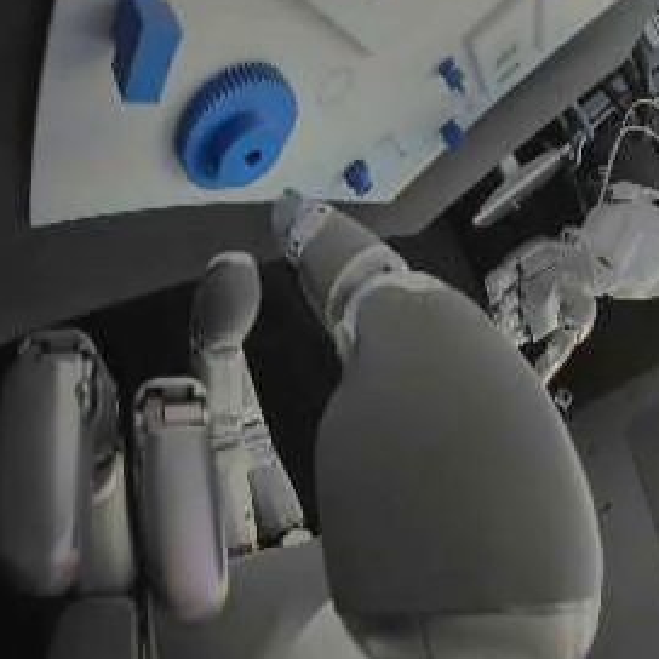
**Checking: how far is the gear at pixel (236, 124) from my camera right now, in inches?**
4.9 inches

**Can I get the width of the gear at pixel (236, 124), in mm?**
55 millimetres

